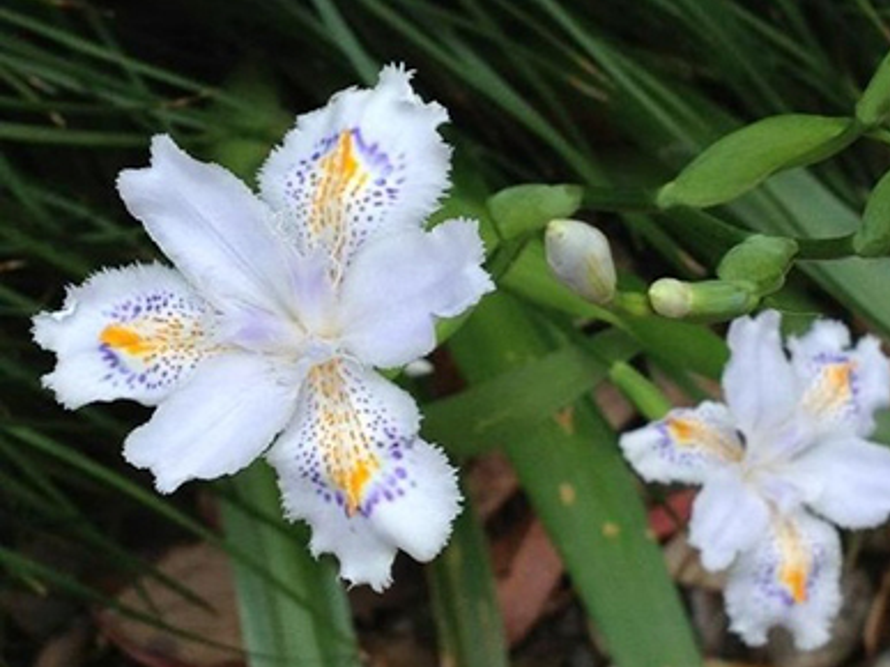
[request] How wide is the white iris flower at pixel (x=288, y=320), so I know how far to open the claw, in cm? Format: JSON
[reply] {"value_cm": 5.3}
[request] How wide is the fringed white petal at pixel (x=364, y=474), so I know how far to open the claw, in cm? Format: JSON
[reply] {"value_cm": 1.9}
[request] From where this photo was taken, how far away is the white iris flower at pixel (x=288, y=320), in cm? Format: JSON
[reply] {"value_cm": 33.4}
